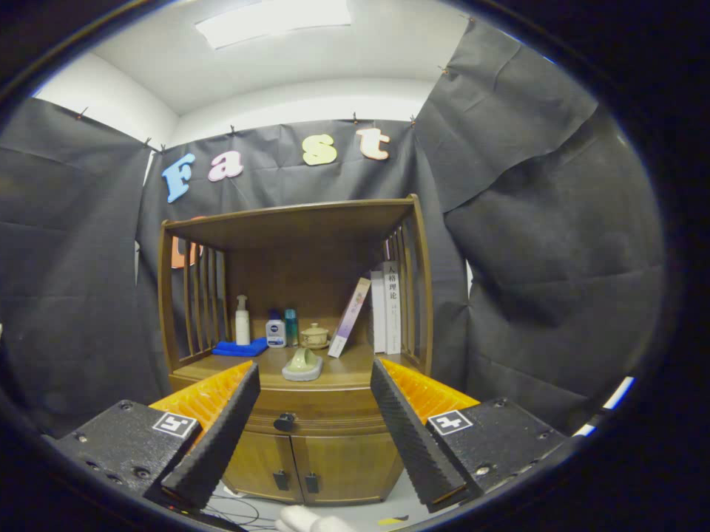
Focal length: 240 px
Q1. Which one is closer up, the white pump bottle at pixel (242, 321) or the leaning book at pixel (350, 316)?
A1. The leaning book.

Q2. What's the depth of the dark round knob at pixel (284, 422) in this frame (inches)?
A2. 12.7 in.

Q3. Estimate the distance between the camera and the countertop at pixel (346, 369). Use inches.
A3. 18.9 in.

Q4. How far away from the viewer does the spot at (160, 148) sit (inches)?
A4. 44.0 in.

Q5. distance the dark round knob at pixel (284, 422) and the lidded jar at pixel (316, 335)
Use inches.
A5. 13.5 in.

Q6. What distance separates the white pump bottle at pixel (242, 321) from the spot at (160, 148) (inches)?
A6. 67.7 in.

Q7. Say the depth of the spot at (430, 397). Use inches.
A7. 3.9 in.

